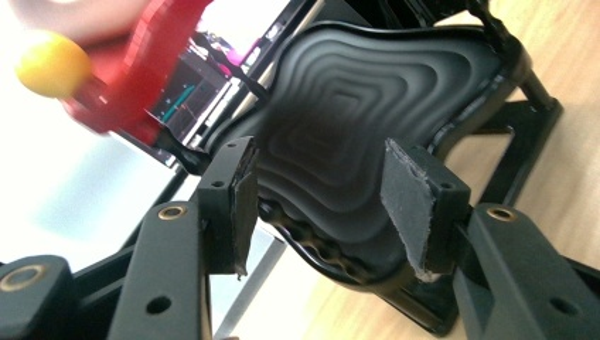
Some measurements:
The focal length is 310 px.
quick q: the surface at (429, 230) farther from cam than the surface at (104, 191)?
Nope.
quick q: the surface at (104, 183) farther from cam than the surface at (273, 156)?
Yep.
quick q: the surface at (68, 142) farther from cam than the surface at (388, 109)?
Yep.
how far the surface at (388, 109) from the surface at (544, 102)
The distance from the surface at (388, 109) to the surface at (544, 102) is 15.7 cm.
